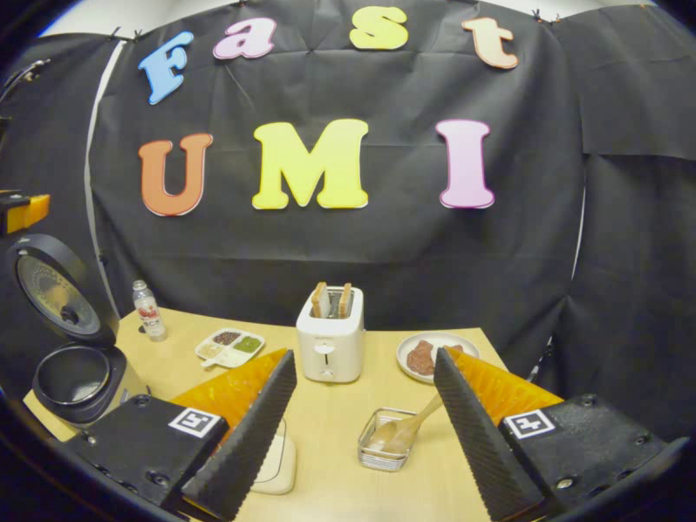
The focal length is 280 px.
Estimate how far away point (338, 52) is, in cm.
70.9
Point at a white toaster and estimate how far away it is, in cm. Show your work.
Pixel: (331, 336)
Edge pixels: (298, 334), (363, 334)
Size in the image = 363 − 298 = 65 px
Real size ≈ 12.4 cm
Distance from the camera = focal length × real size ÷ size in the image = 280 × 12.4 ÷ 65 = 53.4 cm
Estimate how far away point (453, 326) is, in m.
0.869
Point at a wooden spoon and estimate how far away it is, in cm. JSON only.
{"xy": [393, 436], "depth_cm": 29.7}
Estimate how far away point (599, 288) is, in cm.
67.2
